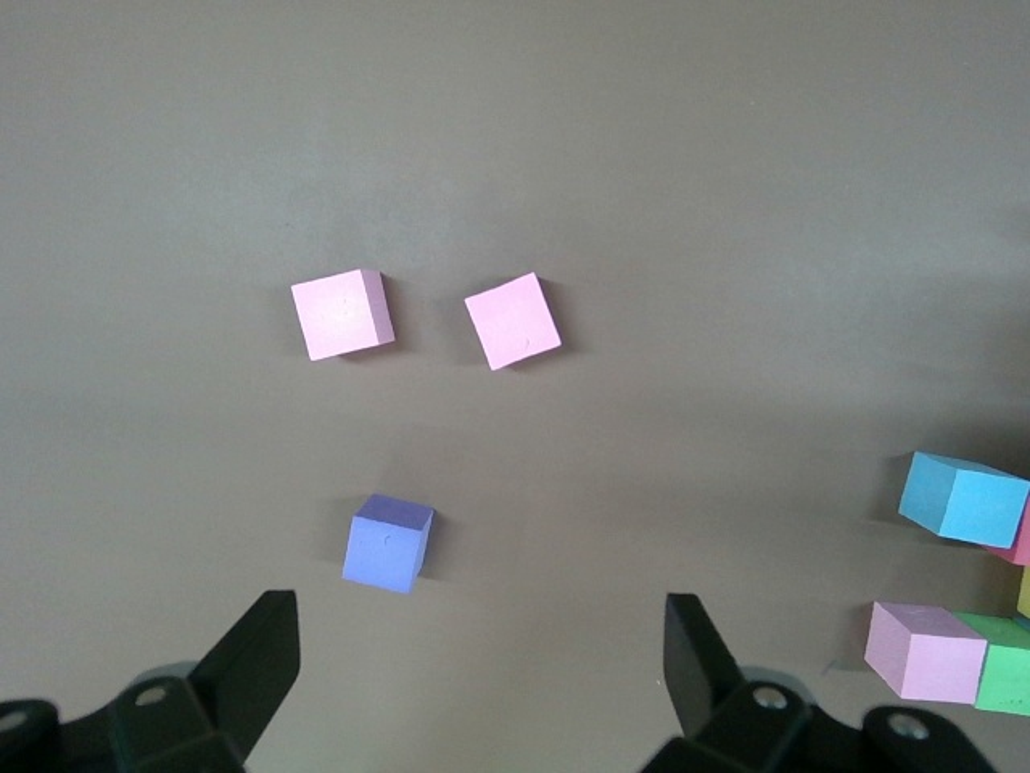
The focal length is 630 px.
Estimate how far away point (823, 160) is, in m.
0.529
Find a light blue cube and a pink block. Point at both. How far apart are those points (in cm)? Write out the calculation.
Light blue cube: pixel (388, 538), depth ≈ 53.2 cm
Pink block: pixel (341, 310), depth ≈ 50.7 cm
Difference in the image plane ≈ 19.4 cm
Depth difference = 53.2 - 50.7 = 2.5 cm
Distance = sqrt(difference in the image plane^2 + depth difference^2) = sqrt(19.4^2 + 2.5^2) = 19.6 cm
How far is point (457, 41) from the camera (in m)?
0.529
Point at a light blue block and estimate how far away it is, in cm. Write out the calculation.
Pixel: (963, 500)
Edges: (953, 538), (974, 463)
Span in the image = sqrt((974 - 953)^2 + (538 - 463)^2) = 78 px
Physical span ≈ 6.3 cm
Depth = focal length * physical span / span in the image = 630 * 6.3 / 78 = 50.9 cm
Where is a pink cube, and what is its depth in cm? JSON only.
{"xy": [921, 648], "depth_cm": 52.2}
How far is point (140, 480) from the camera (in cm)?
59.6
